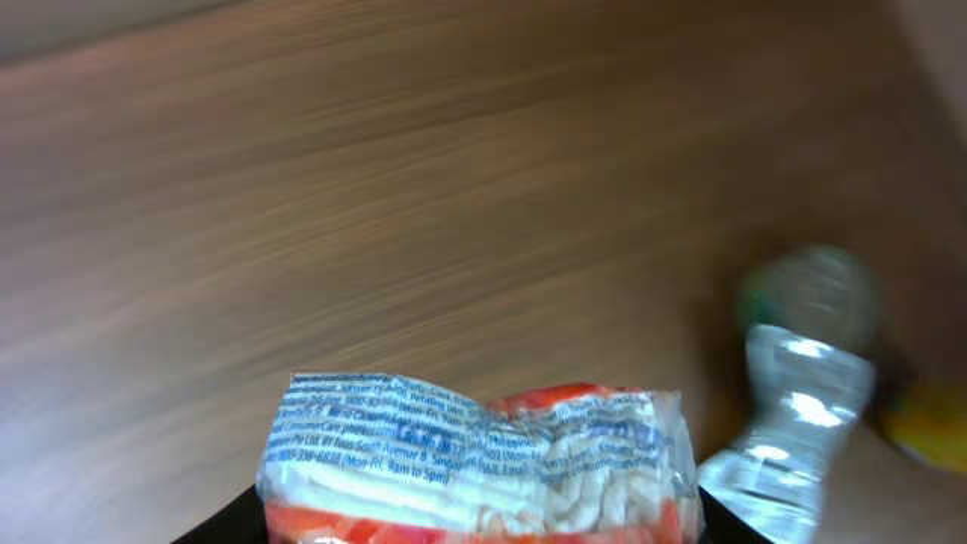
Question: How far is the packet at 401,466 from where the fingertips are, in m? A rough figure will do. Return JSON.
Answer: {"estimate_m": 0.03}

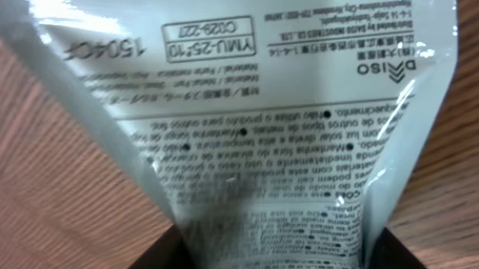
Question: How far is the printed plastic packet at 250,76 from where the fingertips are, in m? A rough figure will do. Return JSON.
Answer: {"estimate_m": 0.05}

